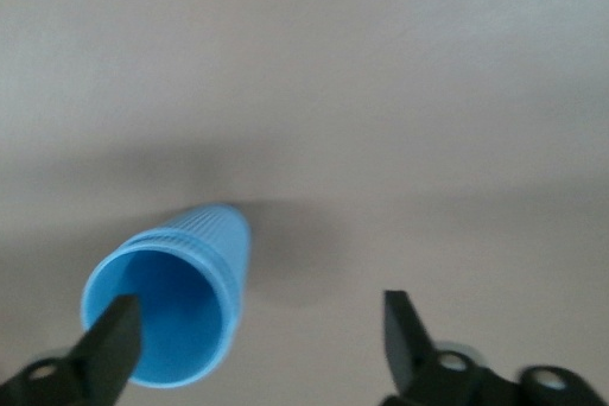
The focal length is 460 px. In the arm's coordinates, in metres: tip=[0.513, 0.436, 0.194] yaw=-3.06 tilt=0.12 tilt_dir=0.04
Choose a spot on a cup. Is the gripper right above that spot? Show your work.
Cup: pixel (209, 272)
Going straight down, the gripper lands at: (307, 185)
Offset right in the picture ~ -0.037 m
Offset up in the picture ~ -0.016 m
Picture right, in the arm's axes = (cos(yaw), sin(yaw)) = (cos(-3.06), sin(-3.06)) = (-0.997, -0.082)
Picture up, in the arm's axes = (-sin(yaw), cos(yaw)) = (0.082, -0.997)
Move = offset right * picture right + offset up * picture up = -0.037 * (-0.997, -0.082) + (-0.016) * (0.082, -0.997) = (0.036, 0.019) m
Target = tip + move = (0.513, 0.436) + (0.036, 0.019) = (0.549, 0.455) m
Distance to move = sqrt(0.036**2 + 0.019**2) = 0.041 m
Lined up (within 0.02 m)? 0.041 >= 0.02, so no
